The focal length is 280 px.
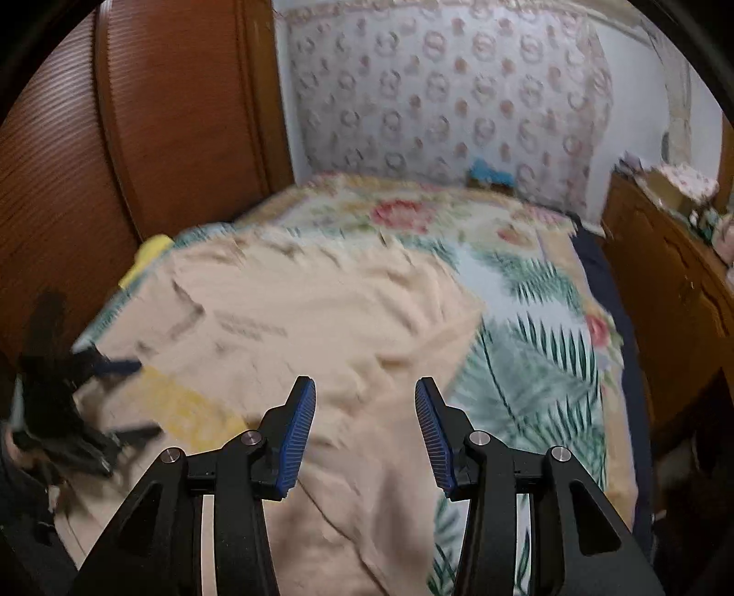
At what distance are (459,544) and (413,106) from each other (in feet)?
6.966

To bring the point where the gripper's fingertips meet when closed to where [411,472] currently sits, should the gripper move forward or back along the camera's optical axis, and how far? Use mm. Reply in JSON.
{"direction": "forward", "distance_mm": 48}

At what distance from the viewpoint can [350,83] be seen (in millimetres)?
1550

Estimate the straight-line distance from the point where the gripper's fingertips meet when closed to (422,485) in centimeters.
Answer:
9.9

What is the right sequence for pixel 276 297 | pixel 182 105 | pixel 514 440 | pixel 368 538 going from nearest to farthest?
pixel 368 538, pixel 514 440, pixel 276 297, pixel 182 105

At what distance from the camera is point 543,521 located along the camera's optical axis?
5.1 cm

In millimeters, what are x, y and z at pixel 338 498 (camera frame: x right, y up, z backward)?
(-19, -129, -169)

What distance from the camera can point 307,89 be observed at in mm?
1660

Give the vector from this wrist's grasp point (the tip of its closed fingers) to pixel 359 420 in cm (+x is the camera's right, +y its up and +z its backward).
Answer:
(-0.6, -4.7, -8.3)

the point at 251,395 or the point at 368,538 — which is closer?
the point at 368,538

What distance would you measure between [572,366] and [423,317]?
6.30 inches

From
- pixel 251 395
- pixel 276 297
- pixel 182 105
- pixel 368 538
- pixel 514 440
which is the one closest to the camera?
pixel 368 538

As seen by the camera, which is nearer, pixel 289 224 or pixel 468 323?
pixel 468 323

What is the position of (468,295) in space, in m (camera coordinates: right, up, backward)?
(0.111, 0.020, -0.296)

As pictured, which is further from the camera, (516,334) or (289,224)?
(289,224)

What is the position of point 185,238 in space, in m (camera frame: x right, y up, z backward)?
(-0.375, 0.157, -0.494)

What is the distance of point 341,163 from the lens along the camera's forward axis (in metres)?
2.038

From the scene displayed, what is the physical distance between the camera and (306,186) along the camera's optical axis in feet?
4.285

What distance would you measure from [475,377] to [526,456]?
16.3 cm

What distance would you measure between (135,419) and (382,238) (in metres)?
0.383

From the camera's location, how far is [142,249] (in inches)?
23.73

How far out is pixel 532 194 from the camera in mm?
1599

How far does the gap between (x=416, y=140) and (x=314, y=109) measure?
2.730 feet

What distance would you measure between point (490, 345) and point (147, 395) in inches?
14.03

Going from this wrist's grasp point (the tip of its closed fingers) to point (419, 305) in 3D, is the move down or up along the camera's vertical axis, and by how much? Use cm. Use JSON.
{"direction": "up", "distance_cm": 4.5}

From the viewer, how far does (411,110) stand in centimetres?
157.5

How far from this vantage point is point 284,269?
36.4 centimetres
